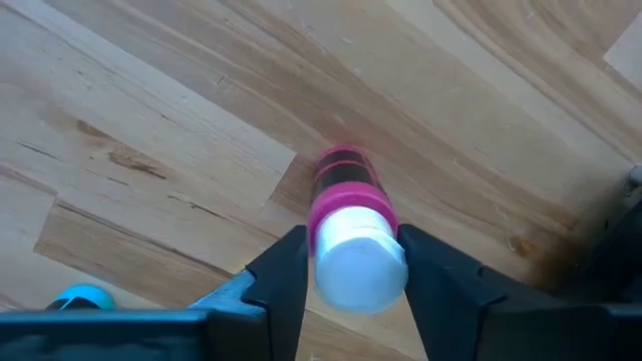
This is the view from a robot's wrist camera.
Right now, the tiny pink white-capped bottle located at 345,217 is 13 millimeters from the gripper tips.
